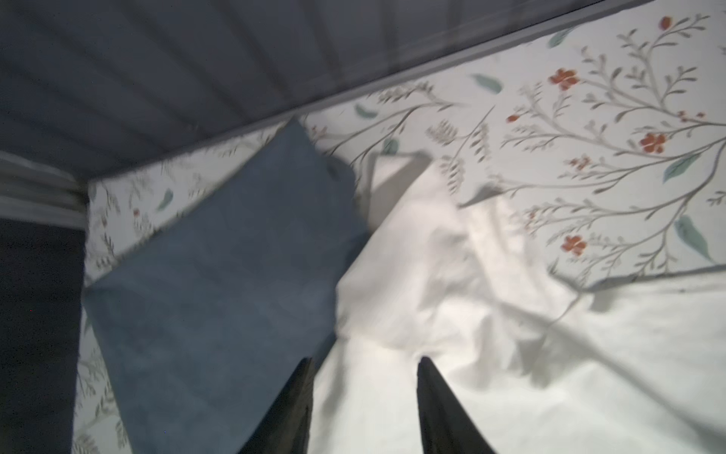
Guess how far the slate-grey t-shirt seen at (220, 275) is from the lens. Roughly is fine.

21 cm

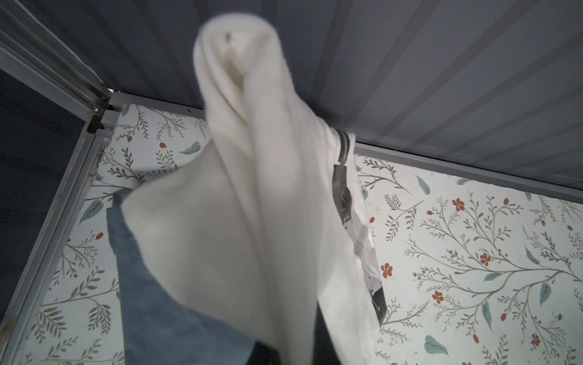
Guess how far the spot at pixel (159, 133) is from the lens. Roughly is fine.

28 cm

